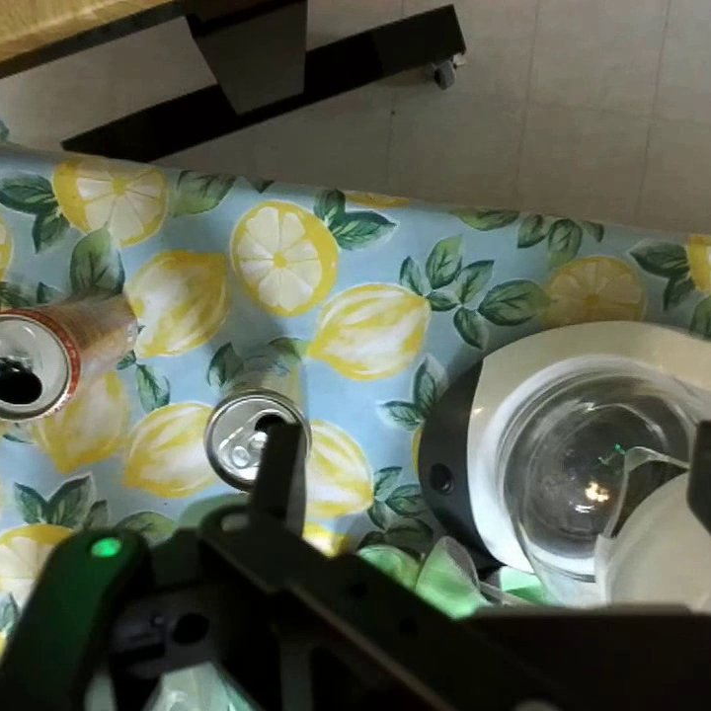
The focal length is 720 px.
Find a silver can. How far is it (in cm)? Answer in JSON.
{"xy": [39, 349], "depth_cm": 36.0}
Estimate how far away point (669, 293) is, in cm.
54.7
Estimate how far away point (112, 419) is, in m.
0.524
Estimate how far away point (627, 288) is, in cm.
54.3
